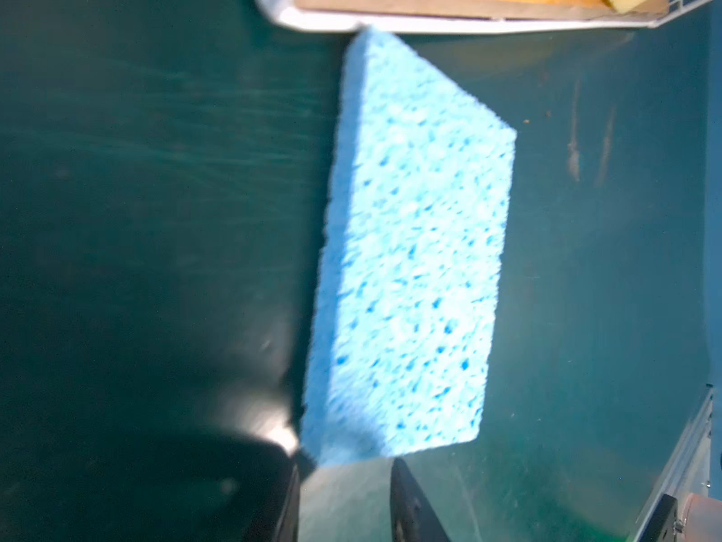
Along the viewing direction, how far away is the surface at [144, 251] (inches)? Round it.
3
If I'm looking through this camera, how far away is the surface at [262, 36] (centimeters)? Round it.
9
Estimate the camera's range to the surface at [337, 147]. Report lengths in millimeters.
98
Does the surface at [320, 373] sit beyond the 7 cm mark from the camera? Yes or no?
Yes
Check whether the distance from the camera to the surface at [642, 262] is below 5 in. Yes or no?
No
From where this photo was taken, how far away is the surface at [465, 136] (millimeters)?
114
